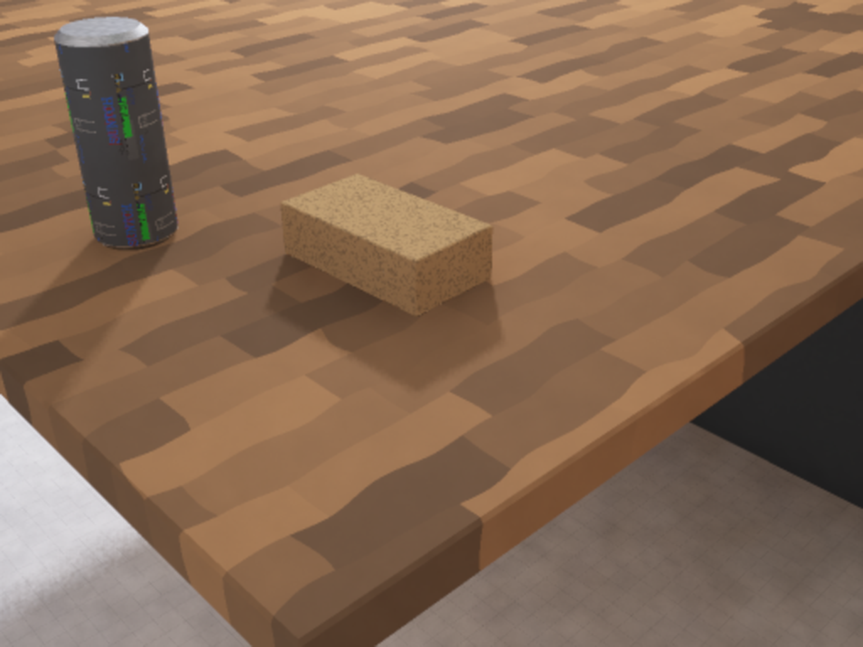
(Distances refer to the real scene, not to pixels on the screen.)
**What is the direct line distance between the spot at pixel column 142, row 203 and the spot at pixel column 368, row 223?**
14.6 cm.

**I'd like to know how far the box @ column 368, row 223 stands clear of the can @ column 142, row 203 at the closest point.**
7.7 cm.

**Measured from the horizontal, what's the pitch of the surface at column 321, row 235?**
90°.

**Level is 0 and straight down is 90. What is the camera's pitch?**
31°.

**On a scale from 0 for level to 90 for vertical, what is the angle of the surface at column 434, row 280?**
90°.

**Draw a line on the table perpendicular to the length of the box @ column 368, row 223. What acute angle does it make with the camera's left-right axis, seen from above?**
45°.

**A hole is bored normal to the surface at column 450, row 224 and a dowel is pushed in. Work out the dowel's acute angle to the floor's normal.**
0°.

